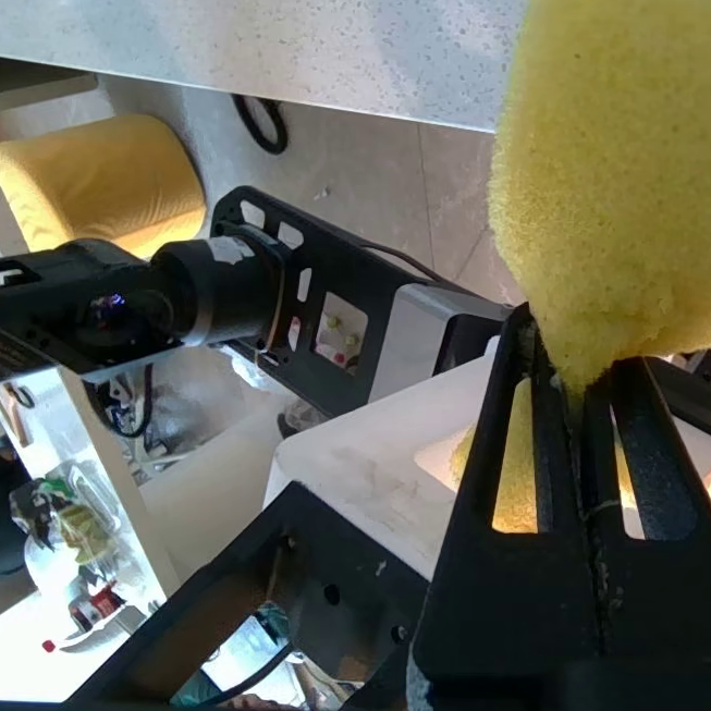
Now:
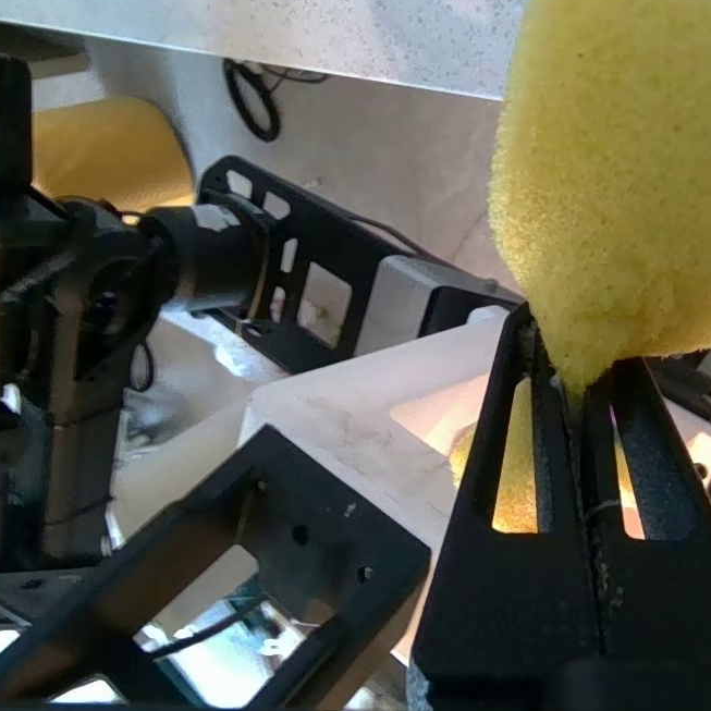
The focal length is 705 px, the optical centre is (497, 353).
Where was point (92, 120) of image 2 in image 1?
[101, 138]
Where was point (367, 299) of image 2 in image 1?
[384, 328]
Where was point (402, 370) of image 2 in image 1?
[424, 410]
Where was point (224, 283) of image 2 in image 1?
[241, 314]
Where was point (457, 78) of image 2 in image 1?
[469, 115]
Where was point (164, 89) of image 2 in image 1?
[172, 105]
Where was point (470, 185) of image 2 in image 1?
[480, 192]
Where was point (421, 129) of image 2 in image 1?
[429, 137]
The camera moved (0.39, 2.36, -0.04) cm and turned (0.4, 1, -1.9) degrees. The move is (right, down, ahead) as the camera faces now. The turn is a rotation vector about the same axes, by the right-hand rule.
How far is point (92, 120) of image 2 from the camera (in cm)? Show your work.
Match in image 1: (101, 138)
Lens distortion: small
Without the rotation = (101, 138) rotated by (-0.4, -1, 1.9) degrees = (93, 128)
Shift in y = 128 - 120 = 8 px, too small to triangulate
Depth: about 198.3 cm
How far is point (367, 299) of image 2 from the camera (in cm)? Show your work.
Match in image 1: (384, 328)
Lens distortion: small
Without the rotation = (384, 328) rotated by (-0.4, -1, 1.9) degrees = (372, 329)
Shift in y = 329 - 299 = 30 px
Pixels from centre = 329 - 353 = -24 px
Depth = (focal length * move down - pixels from centre * move ahead) / shift = (705 * 2.36 - (-24) * (-0.04)) / 30 = (1663.8 - 0.96) / 30 = 1662.84 / 30 = 55.4 cm
